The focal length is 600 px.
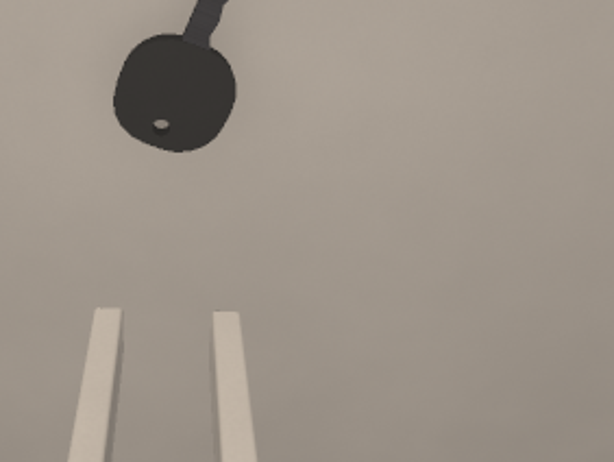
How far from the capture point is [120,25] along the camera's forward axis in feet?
0.381

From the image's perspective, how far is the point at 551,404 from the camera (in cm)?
21.8

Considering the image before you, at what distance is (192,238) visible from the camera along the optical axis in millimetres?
153

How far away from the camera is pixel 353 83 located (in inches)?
5.34

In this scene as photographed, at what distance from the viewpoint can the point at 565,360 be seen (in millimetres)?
205

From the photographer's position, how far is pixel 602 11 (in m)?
0.137

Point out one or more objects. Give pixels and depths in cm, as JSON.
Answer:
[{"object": "key", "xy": [188, 59], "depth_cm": 12.0}]

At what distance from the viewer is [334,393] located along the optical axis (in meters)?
0.199

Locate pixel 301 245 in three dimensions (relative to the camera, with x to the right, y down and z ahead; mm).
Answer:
(-3, 3, 161)

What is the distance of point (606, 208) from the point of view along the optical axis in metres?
0.171
